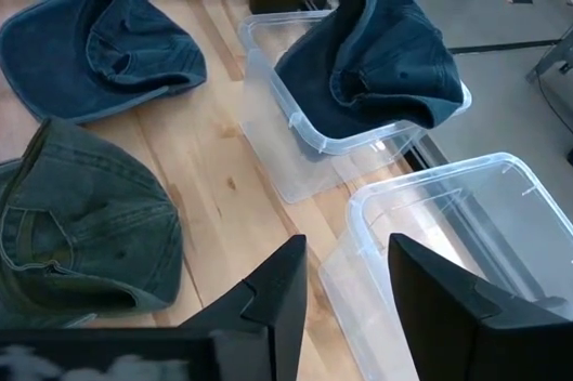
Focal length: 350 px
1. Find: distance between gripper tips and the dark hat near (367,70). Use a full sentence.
Measured at the fingertips, my distance to the dark hat near (367,70) is 37.1 cm.
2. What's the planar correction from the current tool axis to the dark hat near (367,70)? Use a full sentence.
Aligning the claw with the dark hat near (367,70) in the tool frame takes 4.5 cm to the right and 4.6 cm up.
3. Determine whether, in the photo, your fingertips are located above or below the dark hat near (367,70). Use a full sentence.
The fingertips appear below the dark hat near (367,70) in the photo.
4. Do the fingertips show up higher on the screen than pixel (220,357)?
Yes.
